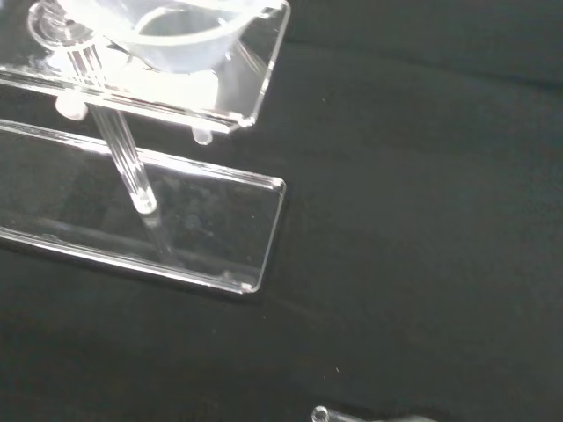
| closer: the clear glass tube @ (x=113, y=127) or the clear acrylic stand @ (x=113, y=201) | clear glass tube |
